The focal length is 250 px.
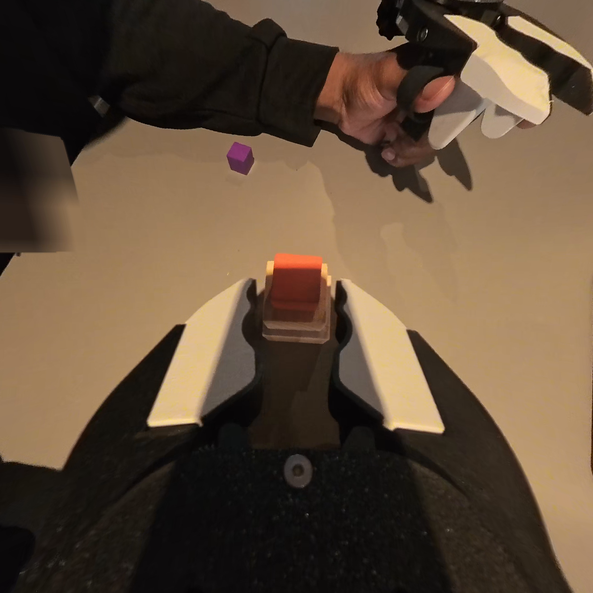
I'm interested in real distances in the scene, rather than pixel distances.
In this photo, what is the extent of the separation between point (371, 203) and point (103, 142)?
31.3 cm

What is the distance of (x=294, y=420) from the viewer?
0.708 ft

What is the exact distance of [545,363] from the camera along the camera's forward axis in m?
0.23

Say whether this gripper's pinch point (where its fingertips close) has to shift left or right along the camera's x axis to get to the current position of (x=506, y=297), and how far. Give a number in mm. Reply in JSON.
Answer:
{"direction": "right", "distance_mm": 207}

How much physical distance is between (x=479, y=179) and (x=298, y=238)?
0.712 ft

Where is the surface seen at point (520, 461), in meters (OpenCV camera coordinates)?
(0.188, 0.139, 0.209)

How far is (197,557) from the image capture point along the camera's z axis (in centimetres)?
3.8

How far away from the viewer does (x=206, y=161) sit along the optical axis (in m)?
0.28

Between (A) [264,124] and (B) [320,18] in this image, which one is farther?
(B) [320,18]

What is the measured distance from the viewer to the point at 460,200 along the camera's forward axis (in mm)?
273

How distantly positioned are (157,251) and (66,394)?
148 millimetres

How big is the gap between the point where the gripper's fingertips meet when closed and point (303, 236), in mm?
129

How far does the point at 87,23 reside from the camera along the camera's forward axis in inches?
8.79

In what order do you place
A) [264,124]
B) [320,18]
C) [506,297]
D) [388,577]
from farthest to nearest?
[320,18] > [264,124] > [506,297] > [388,577]

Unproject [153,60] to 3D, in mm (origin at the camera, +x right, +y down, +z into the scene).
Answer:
(-138, -227, 240)

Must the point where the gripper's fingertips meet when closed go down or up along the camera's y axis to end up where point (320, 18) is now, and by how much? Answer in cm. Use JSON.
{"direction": "up", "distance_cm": 37.1}

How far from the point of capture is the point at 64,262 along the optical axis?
249 millimetres

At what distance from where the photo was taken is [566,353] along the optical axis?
0.23 m

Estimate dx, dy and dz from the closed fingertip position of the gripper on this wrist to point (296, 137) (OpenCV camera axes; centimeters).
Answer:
(0.0, -17.0, 14.0)

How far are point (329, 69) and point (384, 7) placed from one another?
58 millimetres

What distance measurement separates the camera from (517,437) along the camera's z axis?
0.701 ft

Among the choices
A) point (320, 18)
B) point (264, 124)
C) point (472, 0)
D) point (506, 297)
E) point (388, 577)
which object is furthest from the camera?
point (320, 18)

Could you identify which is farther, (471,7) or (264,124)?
(264,124)

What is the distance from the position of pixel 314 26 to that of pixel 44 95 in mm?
332

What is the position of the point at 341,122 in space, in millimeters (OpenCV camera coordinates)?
(47, -185, 265)

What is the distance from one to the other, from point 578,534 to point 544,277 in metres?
0.22
